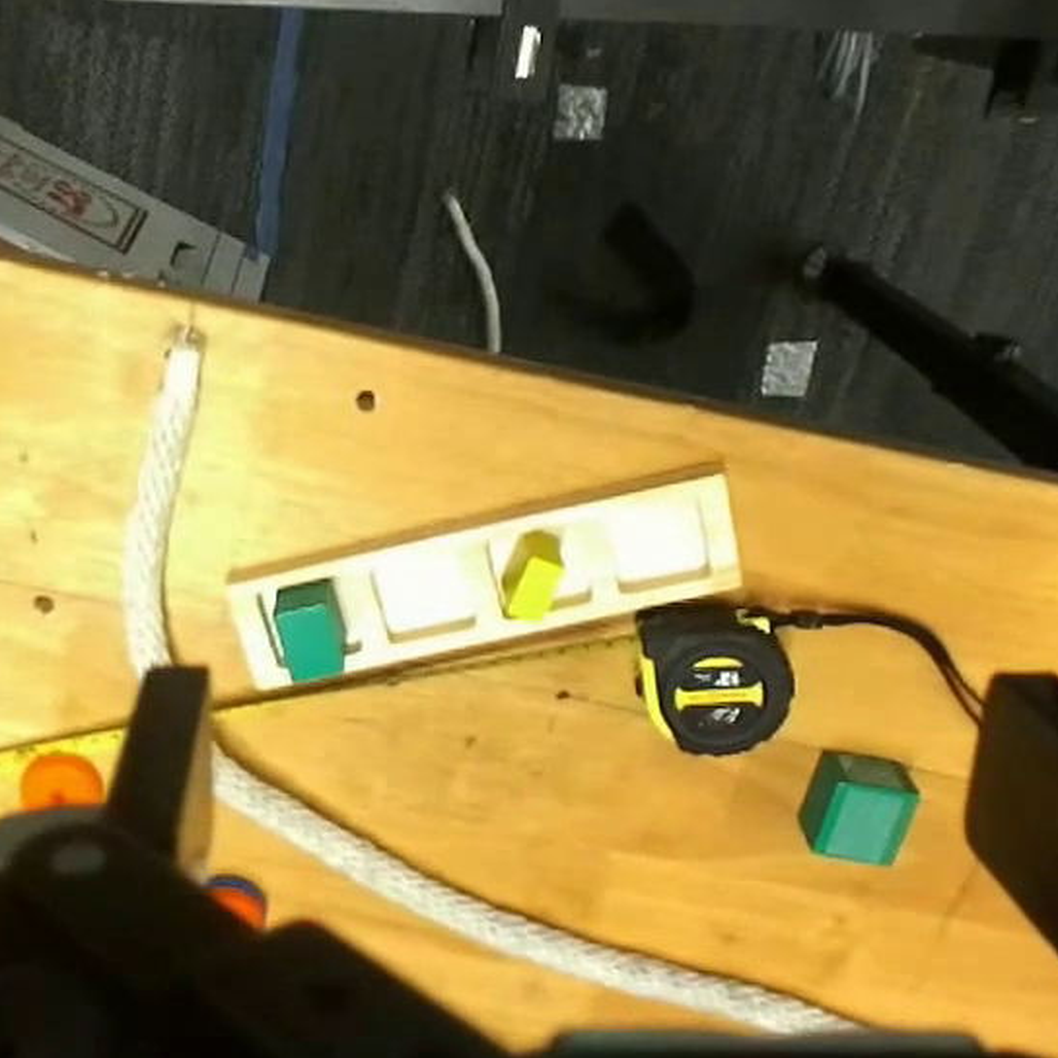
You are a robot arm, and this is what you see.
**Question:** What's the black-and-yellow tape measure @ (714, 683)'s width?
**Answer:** Approx. 6.2 cm

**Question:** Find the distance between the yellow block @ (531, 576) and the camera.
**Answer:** Approx. 59.5 cm

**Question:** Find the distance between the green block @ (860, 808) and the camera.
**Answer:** Approx. 62.0 cm

